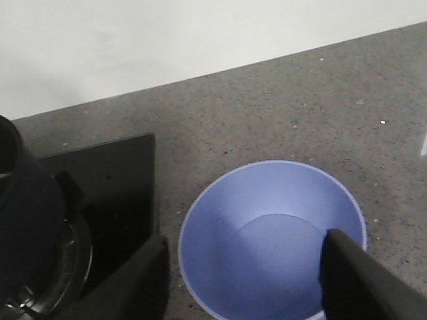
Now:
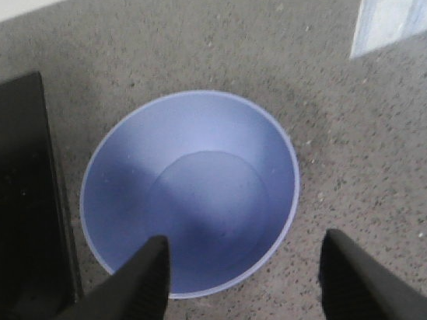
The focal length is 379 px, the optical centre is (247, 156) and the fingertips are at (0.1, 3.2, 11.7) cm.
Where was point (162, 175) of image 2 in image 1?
[242, 230]
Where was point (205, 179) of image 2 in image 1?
[278, 238]
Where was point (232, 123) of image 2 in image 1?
[310, 191]
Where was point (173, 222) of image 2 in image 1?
[246, 271]
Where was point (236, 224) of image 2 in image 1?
[301, 283]
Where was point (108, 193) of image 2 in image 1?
[198, 239]
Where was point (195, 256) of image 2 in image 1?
[262, 304]
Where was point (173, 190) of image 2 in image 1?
[249, 244]
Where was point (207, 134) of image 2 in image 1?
[285, 199]
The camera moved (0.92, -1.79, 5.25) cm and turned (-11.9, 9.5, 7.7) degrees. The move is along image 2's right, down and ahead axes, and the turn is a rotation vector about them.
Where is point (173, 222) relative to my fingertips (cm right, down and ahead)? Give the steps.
In image 1: (246, 271)
Lens distortion: small
Corrected for the turn = (246, 271) rotated by (11.9, -9.5, -7.7) degrees = (194, 193)
Parallax in y = 193 - 222 = -29 px
Pixels from centre = 193 - 156 = 37 px
Depth = (focal length × move down - pixels from centre × move ahead) / parallax = (379 × (-1.79) - 37 × 5.25) / (-29) = (-678.41 - 194.25) / (-29) = -872.66 / (-29) = 30.1 cm
Right of the camera = (x - centre x) × depth / focal length = (173 - 247) × 30.1 / 379 = -5.9 cm
Down from the camera = (y - centre y) × depth / focal length = (222 - 156) × 30.1 / 379 = 5.2 cm
Offset = (right, down, depth) - fingertips = (-5.9, 5.2, 30.1) - (0.1, 3.2, 11.7) = (-6.0, 2.0, 18.4) cm
Between the fingers? no
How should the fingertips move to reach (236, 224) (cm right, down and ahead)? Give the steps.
In image 1: (301, 283)
Lens distortion: small
Corrected for the turn = (301, 283) rotated by (11.9, -9.5, -7.7) degrees = (247, 195)
Parallax in y = 195 - 224 = -29 px
Pixels from centre = 195 - 156 = 39 px
Depth = (focal length × move down - pixels from centre × move ahead) / parallax = (379 × (-1.79) - 39 × 5.25) / (-29) = (-678.41 - 204.75) / (-29) = -883.16 / (-29) = 30.5 cm
Right of the camera = (x - centre x) × depth / focal length = (236 - 247) × 30.5 / 379 = -0.9 cm
Down from the camera = (y - centre y) × depth / focal length = (224 - 156) × 30.5 / 379 = 5.5 cm
Offset = (right, down, depth) - fingertips = (-0.9, 5.5, 30.5) - (0.1, 3.2, 11.7) = (-1.0, 2.3, 18.8) cm
Between the fingers? no
